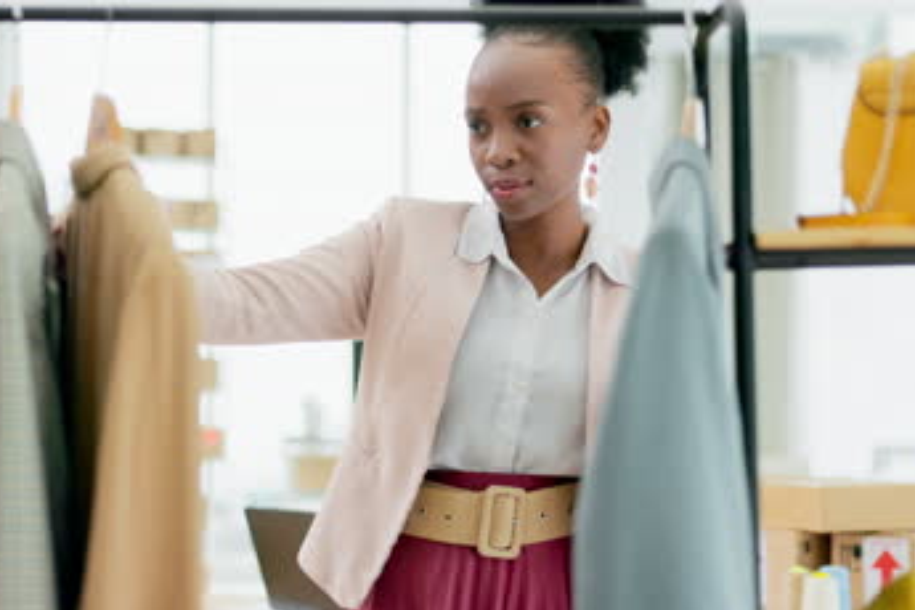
the white blouse or the laptop nearer camera	the white blouse
d(the cardboard box @ (850, 505), the white blouse @ (521, 364))	4.8 feet
sensor-to-cardboard box @ (850, 505) distance	13.1 feet
